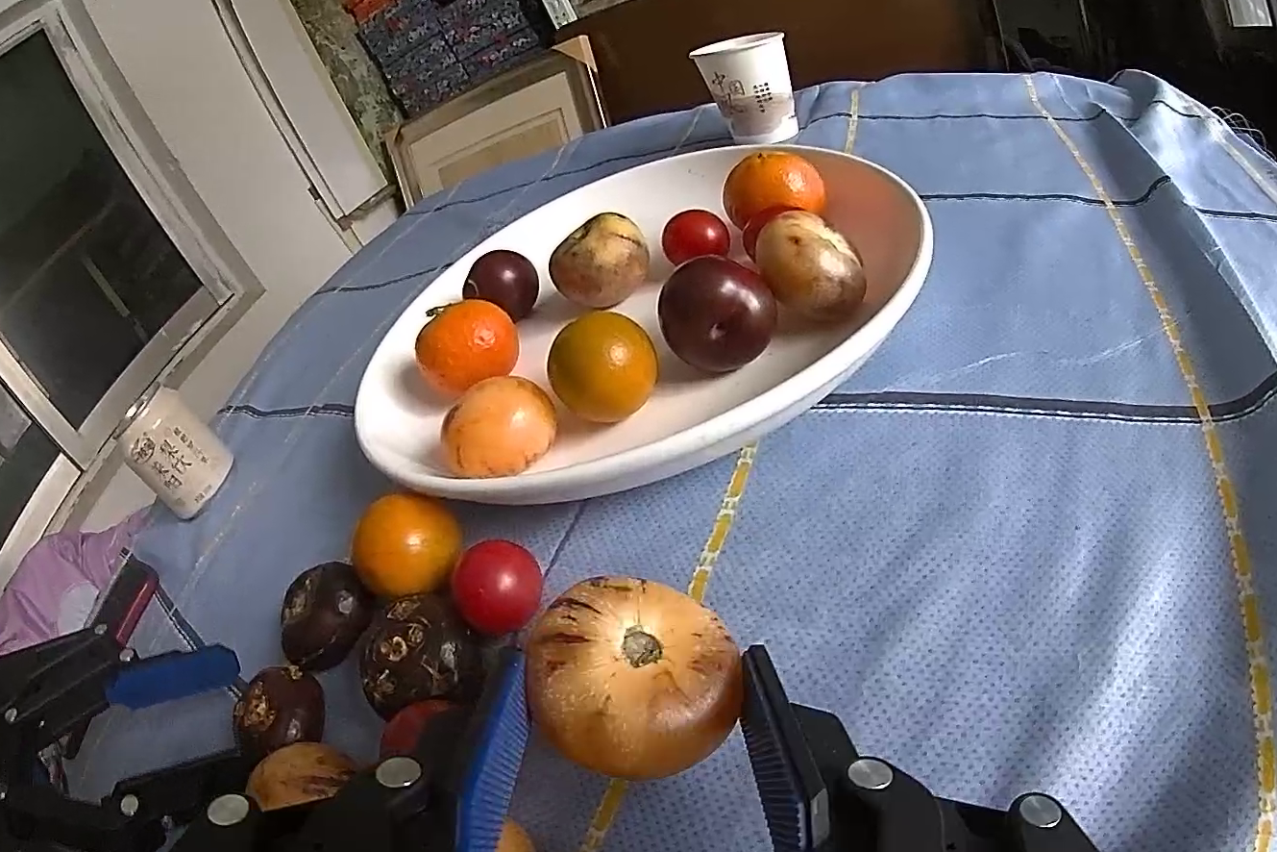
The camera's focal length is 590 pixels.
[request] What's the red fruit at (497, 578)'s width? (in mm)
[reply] 27 millimeters
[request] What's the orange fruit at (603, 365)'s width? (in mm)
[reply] 37 millimeters
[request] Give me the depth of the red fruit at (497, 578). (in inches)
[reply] 6.5 inches
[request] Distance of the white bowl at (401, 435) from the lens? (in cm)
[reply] 23.3 centimeters
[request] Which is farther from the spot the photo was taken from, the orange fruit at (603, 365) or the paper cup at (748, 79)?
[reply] the paper cup
